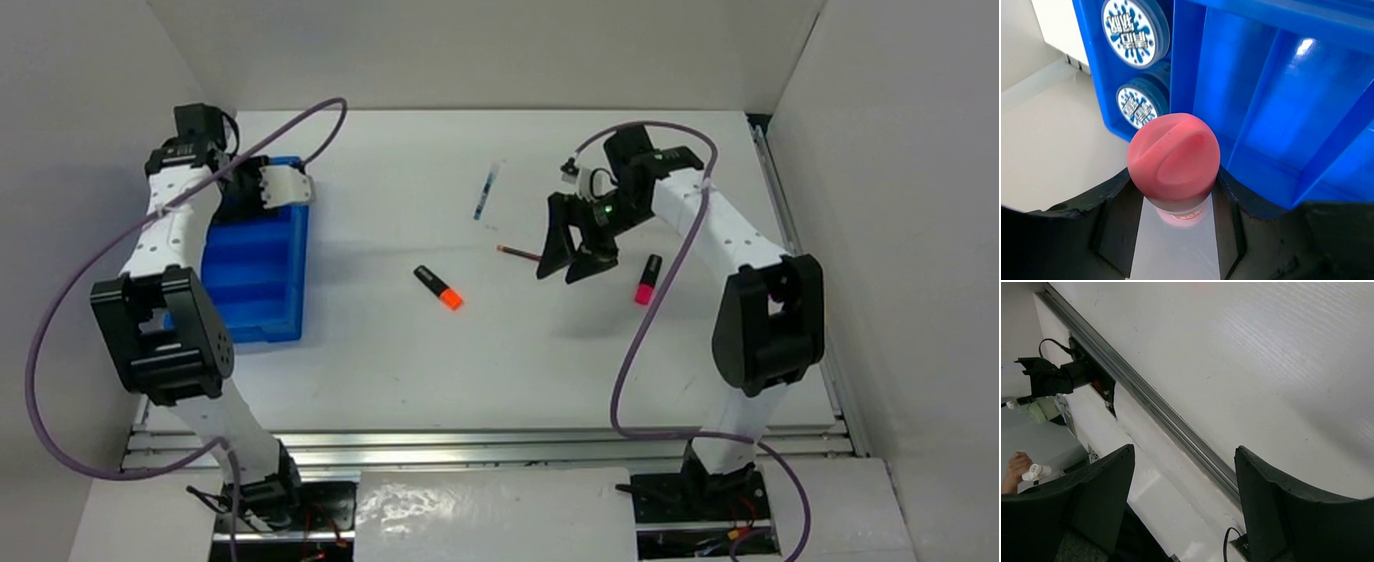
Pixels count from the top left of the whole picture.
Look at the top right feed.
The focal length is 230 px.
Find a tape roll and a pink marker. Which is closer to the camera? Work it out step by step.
Tape roll: pixel (1135, 25), depth ≈ 19.0 cm
Pink marker: pixel (1173, 154), depth ≈ 11.5 cm
Comparison: 11.5 < 19.0
Closer to the camera: pink marker
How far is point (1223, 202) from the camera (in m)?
0.097
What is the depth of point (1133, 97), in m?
0.253
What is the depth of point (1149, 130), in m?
0.122
